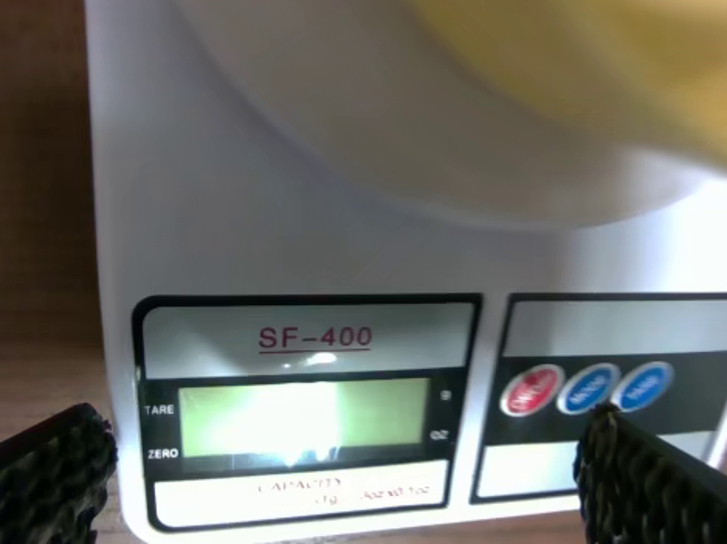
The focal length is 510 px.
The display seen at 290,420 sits 1.4 centimetres from the gripper's fingertips.
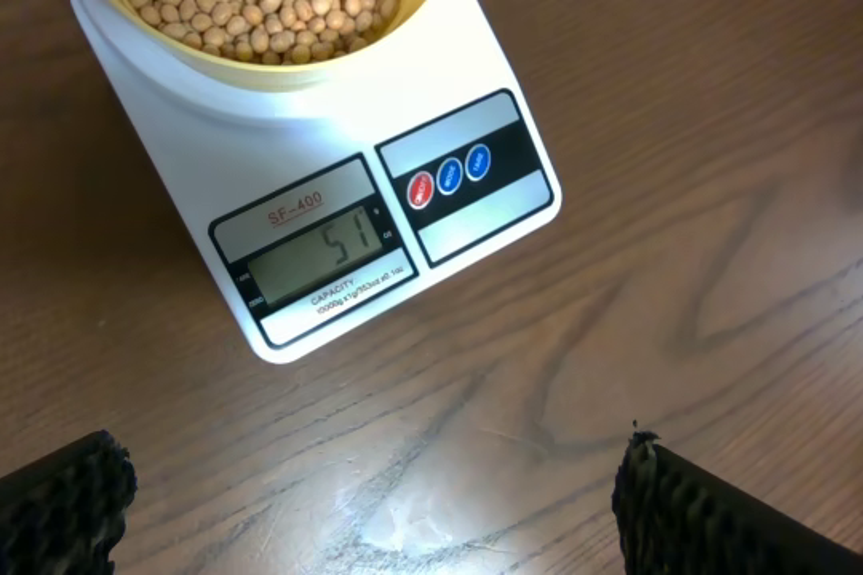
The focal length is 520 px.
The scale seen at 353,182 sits 13.6 centimetres from the gripper's fingertips.
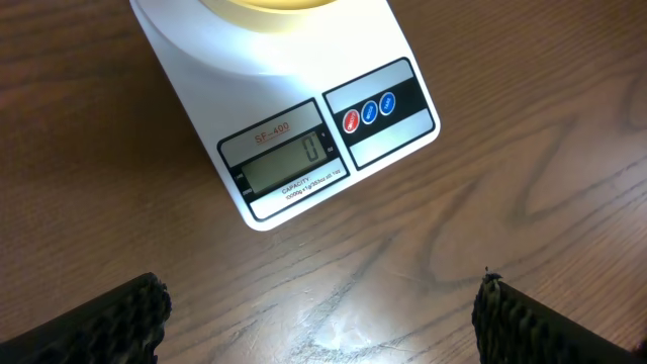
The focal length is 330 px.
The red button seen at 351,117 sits 14.4 centimetres from the gripper's fingertips.
